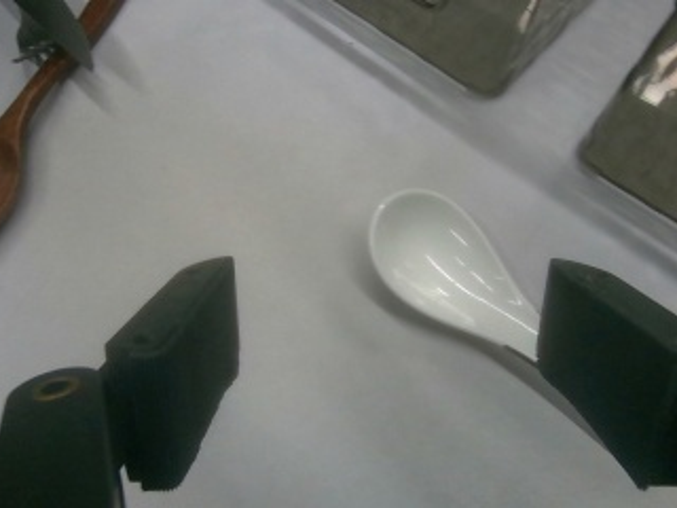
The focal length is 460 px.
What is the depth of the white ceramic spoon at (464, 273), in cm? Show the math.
Real size ≈ 3.7 cm
Endpoints: (424, 314), (491, 246)
Size in the image = sqrt((491 - 424)^2 + (314 - 246)^2) = 95 px
Depth = focal length * real size / size in the image = 460 * 3.7 / 95 = 17.9 cm
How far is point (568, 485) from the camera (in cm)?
15.7
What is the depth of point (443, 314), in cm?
16.7
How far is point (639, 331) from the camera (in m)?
0.071
